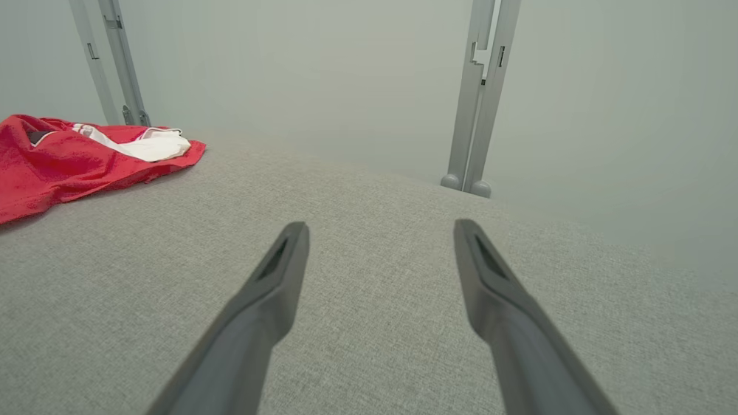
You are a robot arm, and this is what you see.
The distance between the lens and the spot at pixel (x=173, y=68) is 1.035 m.
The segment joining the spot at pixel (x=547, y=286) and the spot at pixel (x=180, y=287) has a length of 0.286 m.
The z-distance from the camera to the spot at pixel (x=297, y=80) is 0.865 m.
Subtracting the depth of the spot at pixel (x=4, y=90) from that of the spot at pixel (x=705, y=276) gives -0.397 m.
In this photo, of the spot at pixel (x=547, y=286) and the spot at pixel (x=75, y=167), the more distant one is the spot at pixel (x=75, y=167).
